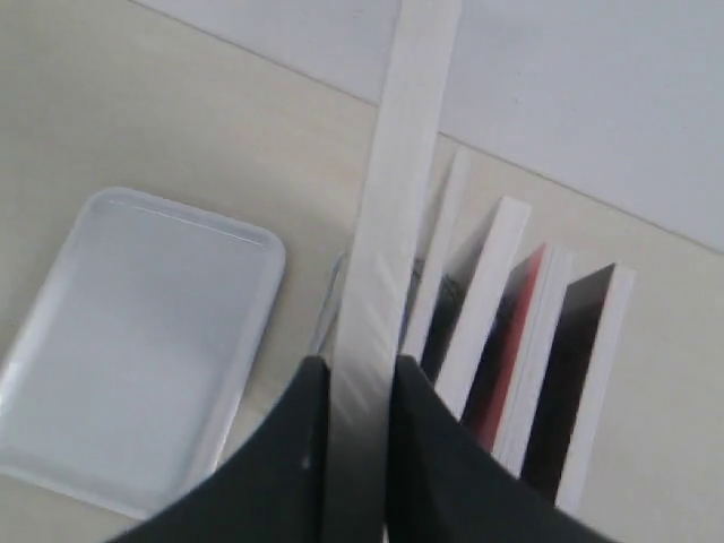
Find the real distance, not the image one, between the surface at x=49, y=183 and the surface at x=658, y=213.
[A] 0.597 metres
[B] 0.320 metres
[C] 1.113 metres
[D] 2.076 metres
A

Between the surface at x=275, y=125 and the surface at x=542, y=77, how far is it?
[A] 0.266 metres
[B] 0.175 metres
A

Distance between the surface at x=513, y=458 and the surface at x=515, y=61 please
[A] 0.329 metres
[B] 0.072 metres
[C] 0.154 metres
A

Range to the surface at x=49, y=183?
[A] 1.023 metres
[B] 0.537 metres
B

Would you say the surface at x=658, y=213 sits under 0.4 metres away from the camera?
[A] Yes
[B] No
B

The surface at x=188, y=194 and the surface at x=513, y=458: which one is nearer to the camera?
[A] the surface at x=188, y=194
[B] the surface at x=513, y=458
B

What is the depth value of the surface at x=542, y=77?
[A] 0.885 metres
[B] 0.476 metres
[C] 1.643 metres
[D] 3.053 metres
B

